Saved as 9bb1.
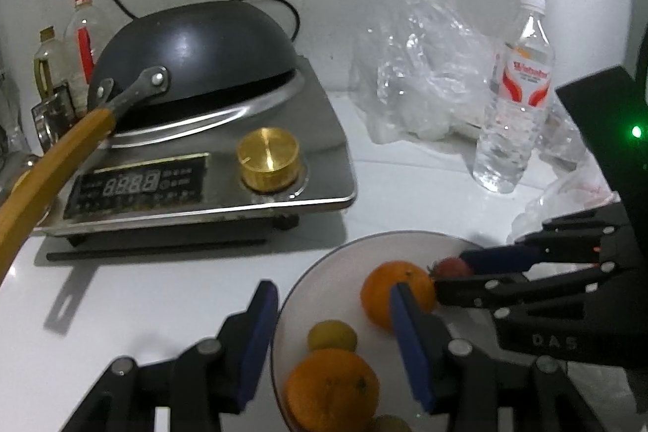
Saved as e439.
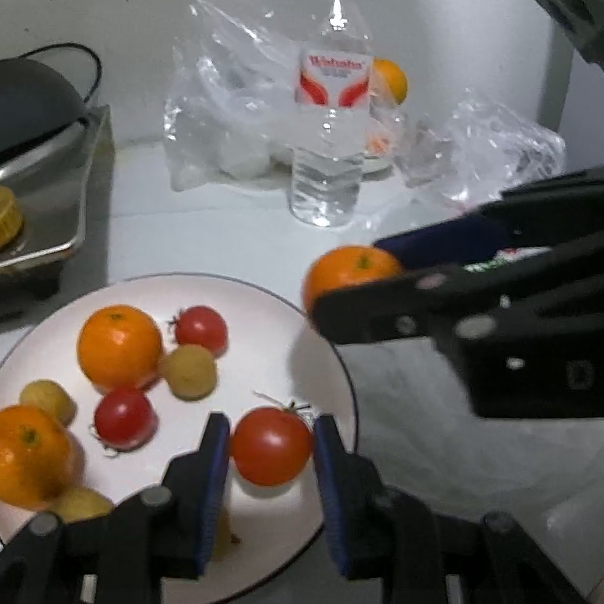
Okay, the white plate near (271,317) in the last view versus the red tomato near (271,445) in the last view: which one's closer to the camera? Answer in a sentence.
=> The red tomato is nearer the lens.
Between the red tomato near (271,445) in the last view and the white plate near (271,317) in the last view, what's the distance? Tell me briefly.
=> Roughly 95 millimetres in a straight line.
